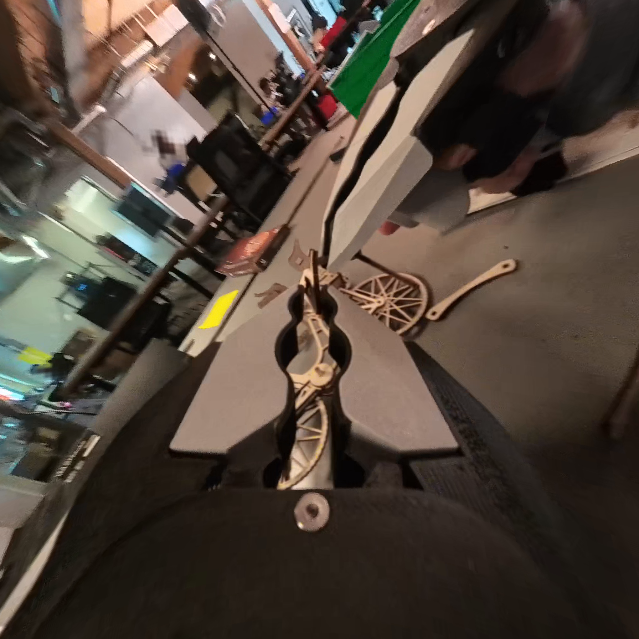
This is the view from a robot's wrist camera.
point column 6, row 330 depth: 4.67 metres
distance camera to point column 145, row 325: 2.63 metres
point column 136, row 194 depth estimate: 1.81 metres
point column 145, row 325 to point column 136, row 194 straight line: 1.26 metres
